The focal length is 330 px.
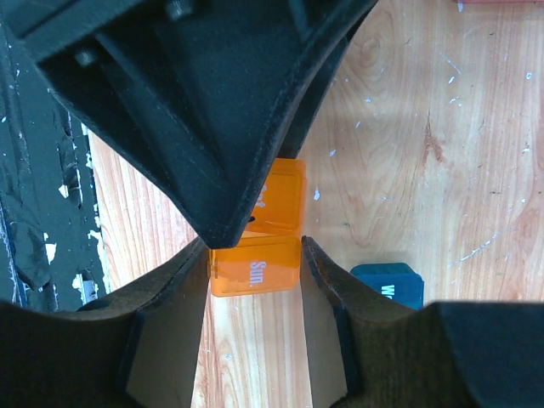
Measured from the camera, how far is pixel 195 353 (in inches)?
4.64

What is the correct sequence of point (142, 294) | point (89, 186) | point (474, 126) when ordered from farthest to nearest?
point (89, 186) → point (474, 126) → point (142, 294)

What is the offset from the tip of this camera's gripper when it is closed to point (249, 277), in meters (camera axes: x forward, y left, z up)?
(-0.008, 0.002, -0.013)

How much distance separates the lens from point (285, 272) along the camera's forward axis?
144mm

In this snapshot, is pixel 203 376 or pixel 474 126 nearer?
pixel 474 126

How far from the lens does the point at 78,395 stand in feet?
0.167

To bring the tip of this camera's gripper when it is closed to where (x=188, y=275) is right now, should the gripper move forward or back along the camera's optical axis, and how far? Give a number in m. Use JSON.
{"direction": "back", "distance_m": 0.046}

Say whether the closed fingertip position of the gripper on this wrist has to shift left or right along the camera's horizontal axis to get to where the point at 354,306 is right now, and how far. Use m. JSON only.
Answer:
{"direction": "right", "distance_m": 0.025}

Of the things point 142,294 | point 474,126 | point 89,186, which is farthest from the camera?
point 89,186

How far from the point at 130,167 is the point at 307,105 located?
11.9 centimetres

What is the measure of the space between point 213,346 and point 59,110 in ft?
0.589

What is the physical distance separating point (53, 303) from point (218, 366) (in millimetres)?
122

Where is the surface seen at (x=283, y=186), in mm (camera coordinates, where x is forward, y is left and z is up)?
(138, -6, 6)

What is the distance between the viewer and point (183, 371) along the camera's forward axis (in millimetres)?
100

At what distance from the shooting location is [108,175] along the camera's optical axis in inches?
7.99

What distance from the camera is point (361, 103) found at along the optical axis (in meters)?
0.184

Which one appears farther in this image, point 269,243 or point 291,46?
point 269,243

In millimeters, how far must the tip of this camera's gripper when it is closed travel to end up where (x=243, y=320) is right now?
92

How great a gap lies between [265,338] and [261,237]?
112 millimetres

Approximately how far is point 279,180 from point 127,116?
65mm

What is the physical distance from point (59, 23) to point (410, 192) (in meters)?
0.181

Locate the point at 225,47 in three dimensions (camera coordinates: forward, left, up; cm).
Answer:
(7.2, 1.0, 3.4)

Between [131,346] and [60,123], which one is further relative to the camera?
[60,123]

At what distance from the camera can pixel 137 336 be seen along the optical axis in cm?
6.4

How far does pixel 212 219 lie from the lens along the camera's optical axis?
0.353ft

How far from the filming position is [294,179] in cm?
13.8

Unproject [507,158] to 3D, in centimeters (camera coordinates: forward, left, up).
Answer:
(18.6, -13.5, 2.5)
